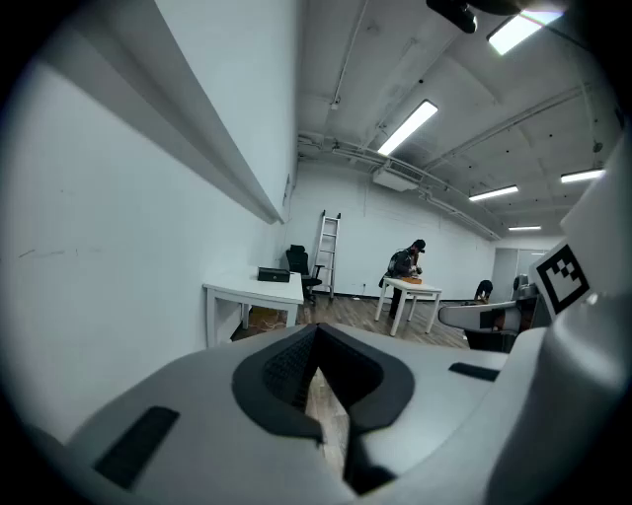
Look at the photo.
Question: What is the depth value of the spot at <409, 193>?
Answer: roughly 369cm

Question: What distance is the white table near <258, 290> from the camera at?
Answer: roughly 87cm

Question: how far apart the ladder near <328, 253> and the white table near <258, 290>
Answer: roughly 264cm

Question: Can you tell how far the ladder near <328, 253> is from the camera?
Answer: roughly 343cm

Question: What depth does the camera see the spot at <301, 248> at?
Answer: roughly 328cm

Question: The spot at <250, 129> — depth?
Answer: roughly 65cm

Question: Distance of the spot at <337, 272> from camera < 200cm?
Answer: no

